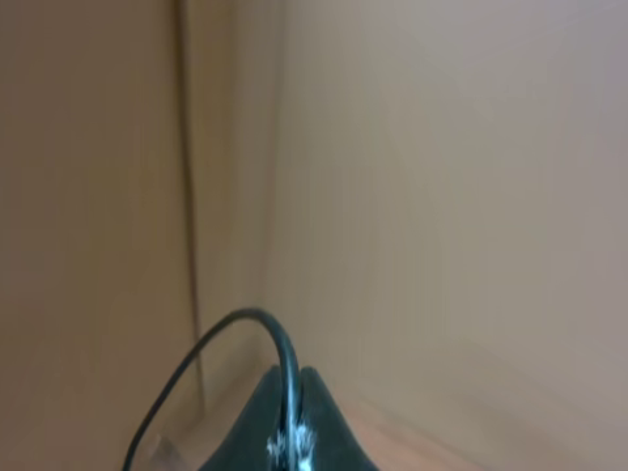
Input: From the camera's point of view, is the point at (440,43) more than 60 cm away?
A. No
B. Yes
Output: A. No
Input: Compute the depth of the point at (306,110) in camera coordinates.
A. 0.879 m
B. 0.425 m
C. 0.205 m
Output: B. 0.425 m
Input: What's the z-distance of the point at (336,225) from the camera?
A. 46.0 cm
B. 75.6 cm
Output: A. 46.0 cm
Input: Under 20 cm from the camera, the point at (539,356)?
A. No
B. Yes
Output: A. No
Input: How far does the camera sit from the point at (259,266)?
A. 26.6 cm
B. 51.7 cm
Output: B. 51.7 cm
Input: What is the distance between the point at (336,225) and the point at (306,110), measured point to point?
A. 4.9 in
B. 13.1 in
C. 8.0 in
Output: A. 4.9 in
